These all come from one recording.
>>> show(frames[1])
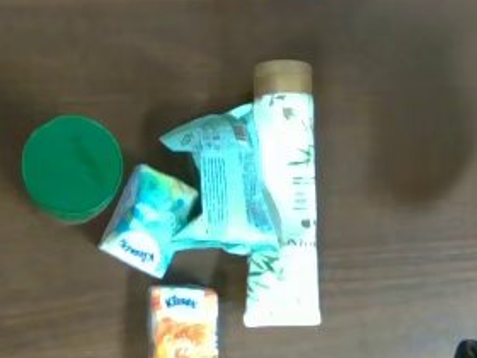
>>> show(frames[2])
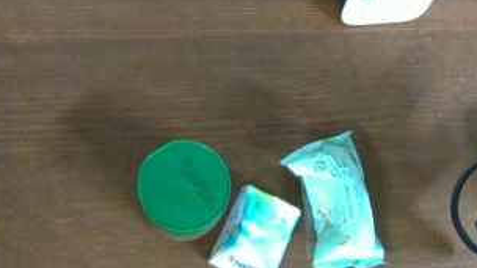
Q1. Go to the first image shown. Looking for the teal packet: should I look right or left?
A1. left

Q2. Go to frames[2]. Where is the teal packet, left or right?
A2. right

